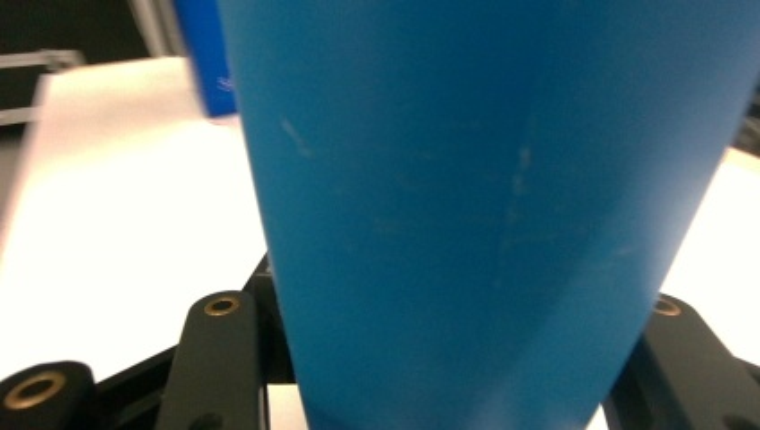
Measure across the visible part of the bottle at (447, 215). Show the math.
Physical size ≈ 5.3 cm
Opposite edges: (262, 215), (692, 215)
Size in the image = 692 − 262 = 430 px
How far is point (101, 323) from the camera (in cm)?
18.8
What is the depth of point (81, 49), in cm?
154.8
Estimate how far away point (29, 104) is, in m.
1.584
